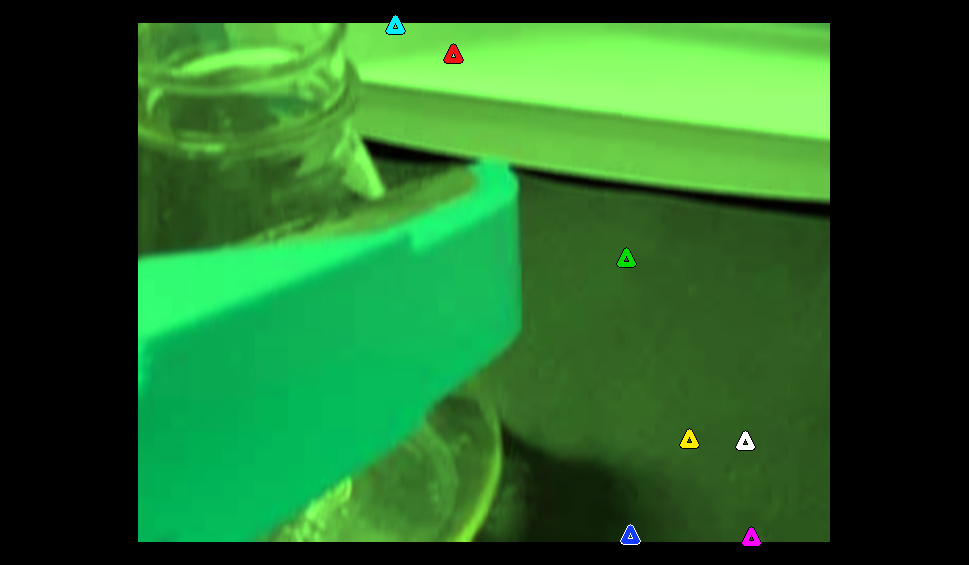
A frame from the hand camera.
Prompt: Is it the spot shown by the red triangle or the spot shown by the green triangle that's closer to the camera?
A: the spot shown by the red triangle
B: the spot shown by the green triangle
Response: B

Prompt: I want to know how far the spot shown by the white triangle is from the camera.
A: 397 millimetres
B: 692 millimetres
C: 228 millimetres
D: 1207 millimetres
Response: C

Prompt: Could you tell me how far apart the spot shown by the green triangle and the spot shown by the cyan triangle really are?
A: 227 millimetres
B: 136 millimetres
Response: B

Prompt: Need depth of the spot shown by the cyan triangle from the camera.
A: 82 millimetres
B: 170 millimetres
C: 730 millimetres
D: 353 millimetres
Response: D

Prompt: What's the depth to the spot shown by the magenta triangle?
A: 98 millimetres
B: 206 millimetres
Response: B

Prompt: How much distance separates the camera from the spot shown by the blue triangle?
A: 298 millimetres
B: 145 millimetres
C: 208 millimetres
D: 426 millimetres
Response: C

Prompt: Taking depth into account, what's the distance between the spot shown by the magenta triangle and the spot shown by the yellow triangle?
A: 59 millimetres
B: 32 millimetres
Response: B

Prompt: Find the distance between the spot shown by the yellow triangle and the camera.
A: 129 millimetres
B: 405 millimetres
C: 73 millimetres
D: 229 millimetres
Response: D

